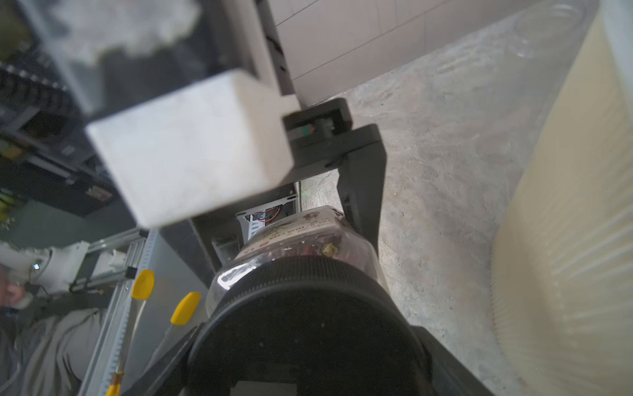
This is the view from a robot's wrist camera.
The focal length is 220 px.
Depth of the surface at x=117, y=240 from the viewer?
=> Maybe 70.3cm.
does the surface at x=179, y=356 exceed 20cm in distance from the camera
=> No.
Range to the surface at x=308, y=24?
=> The surface at x=308, y=24 sits about 53.5cm away.
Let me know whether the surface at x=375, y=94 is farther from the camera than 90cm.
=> No.
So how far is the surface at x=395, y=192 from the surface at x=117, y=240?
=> It's about 82.7cm.
